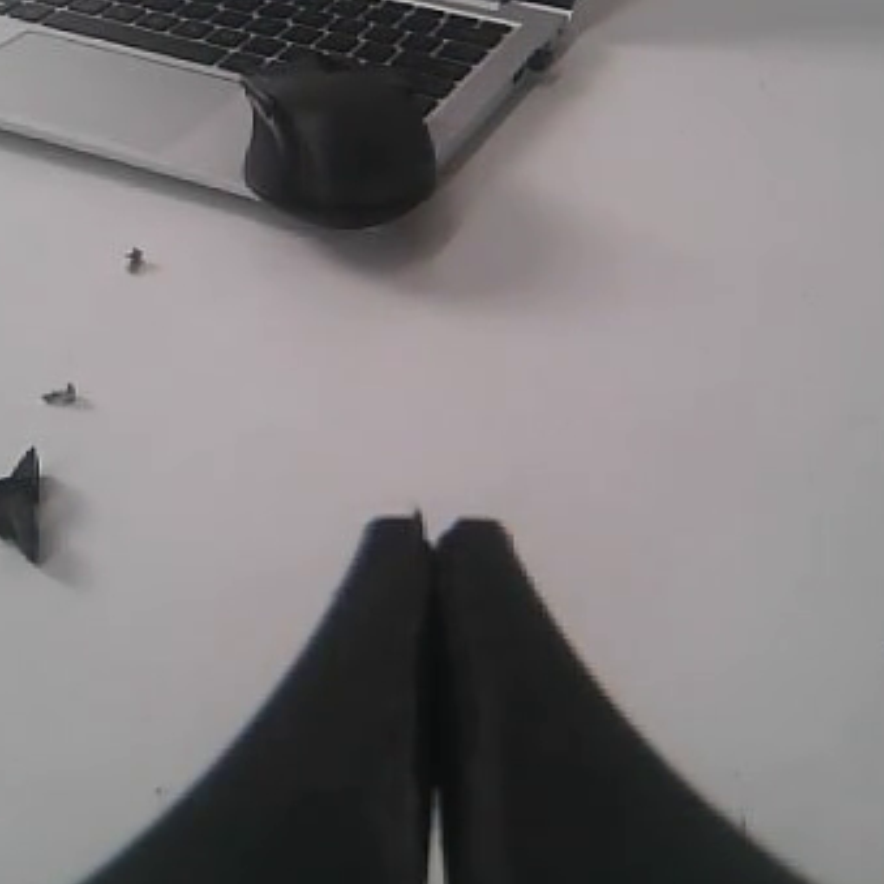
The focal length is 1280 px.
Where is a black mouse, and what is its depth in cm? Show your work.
Pixel: (345, 157)
Opposite edges: (250, 147), (430, 142)
Span in pixels = √((430 - 250)² + (147 - 142)²) = 180 px
Actual span ≈ 6.5 cm
Depth = focal length · actual span / span in pixels = 1280 · 6.5 / 180 = 46.2 cm
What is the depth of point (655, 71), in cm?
60.3
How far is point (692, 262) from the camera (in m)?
0.471
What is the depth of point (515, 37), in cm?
59.3
